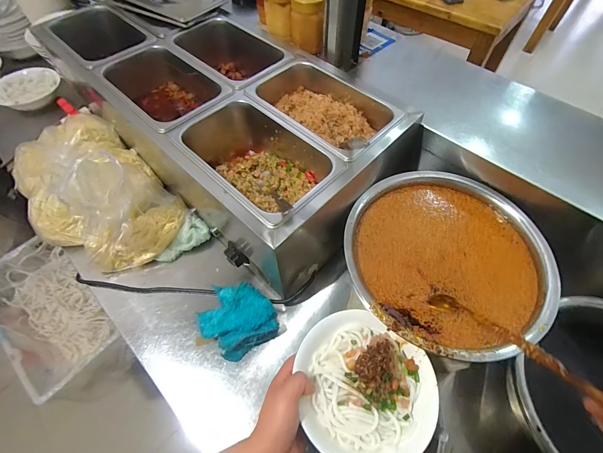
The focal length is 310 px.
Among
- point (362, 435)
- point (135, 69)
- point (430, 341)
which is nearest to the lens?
point (362, 435)

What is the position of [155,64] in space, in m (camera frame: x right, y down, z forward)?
(-0.318, -0.353, 0.672)

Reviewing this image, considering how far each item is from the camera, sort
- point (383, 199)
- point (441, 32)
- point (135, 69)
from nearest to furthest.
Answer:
point (383, 199) → point (135, 69) → point (441, 32)

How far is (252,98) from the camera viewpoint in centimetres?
55.4

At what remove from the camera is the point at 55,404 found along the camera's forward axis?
125.4cm

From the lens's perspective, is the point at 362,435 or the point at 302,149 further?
the point at 302,149

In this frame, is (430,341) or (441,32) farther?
(441,32)

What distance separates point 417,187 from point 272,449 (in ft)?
1.47

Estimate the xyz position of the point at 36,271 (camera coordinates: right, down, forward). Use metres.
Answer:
(-0.856, 0.143, 1.039)

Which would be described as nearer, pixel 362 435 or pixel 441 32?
pixel 362 435

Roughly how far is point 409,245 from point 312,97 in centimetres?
33.6

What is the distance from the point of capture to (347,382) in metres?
0.40

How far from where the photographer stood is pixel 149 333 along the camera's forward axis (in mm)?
570

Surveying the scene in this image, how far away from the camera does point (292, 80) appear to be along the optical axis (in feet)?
2.03

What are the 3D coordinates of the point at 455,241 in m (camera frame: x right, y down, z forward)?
(0.254, 0.023, 0.510)

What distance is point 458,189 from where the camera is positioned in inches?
21.82

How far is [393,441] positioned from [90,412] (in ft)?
4.65

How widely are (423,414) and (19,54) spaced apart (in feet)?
4.59

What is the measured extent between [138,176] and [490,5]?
1482 millimetres

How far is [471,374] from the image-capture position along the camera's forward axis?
1.979ft

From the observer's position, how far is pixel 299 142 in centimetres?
51.1

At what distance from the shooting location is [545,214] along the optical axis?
0.58m

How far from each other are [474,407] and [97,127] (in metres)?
0.97
